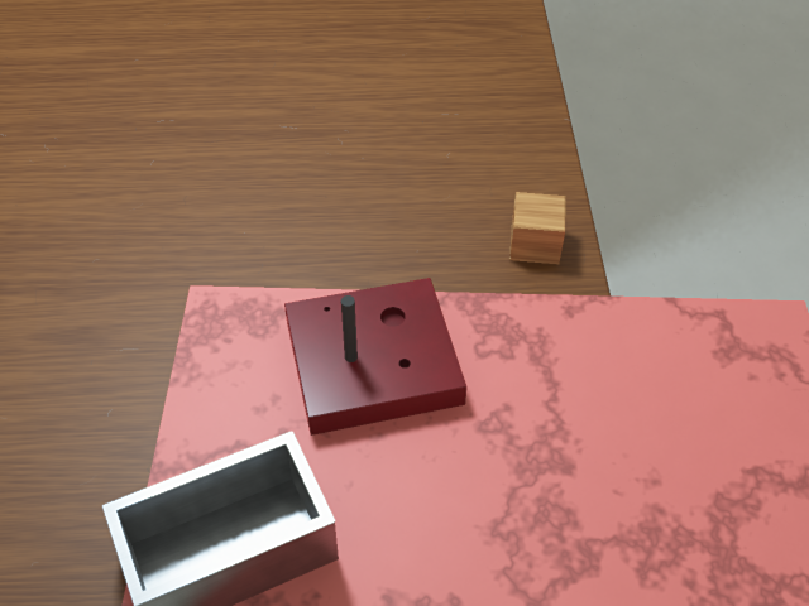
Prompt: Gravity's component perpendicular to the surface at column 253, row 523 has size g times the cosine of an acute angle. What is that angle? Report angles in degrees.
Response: 0

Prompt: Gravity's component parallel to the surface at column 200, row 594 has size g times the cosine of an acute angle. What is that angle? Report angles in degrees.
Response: 0

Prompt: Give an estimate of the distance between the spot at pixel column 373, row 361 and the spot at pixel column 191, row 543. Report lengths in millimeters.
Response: 153

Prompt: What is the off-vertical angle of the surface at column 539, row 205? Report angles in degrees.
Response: 90

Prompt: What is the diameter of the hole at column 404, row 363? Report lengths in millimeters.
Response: 7

